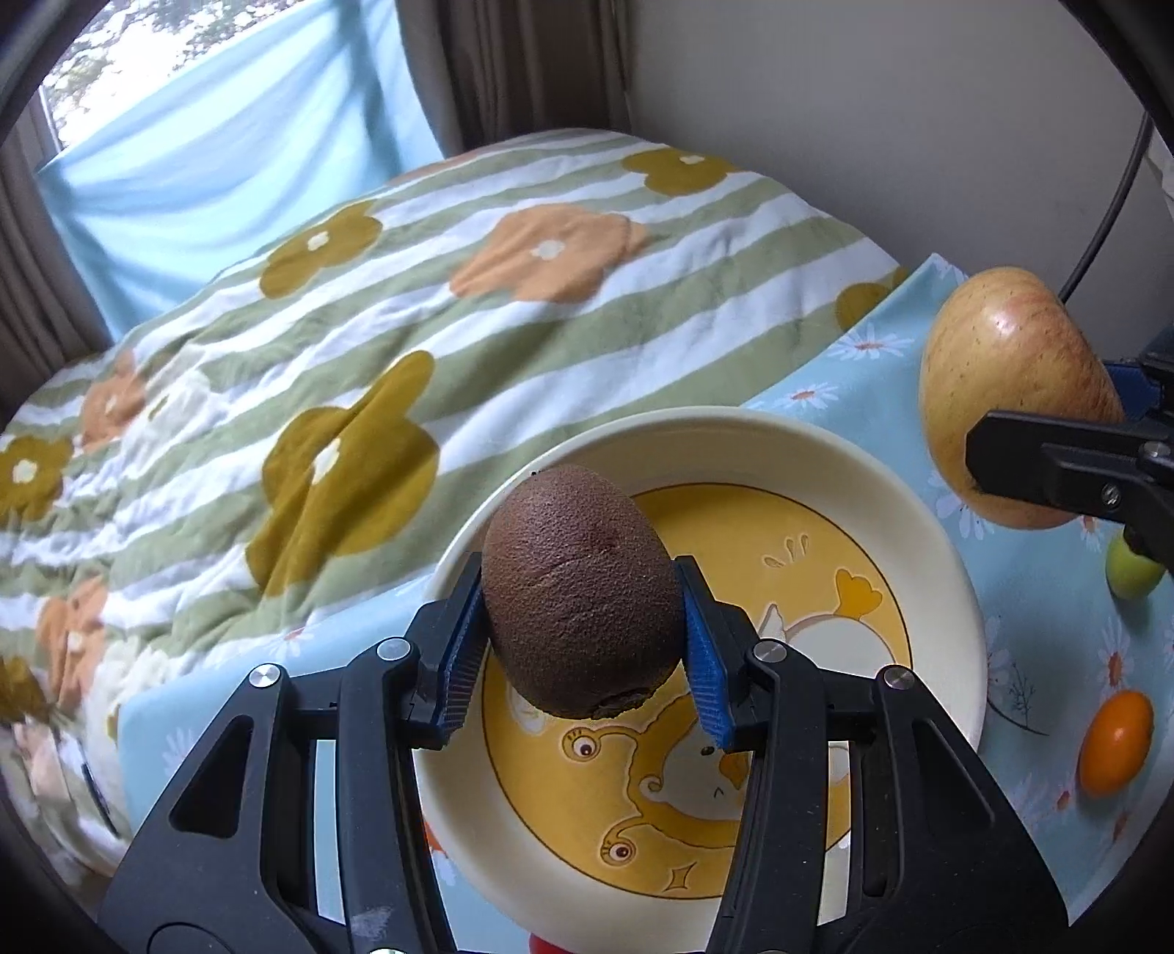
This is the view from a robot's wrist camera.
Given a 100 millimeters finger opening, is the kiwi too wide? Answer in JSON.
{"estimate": false}
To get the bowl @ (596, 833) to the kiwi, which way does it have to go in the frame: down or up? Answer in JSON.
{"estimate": "up"}
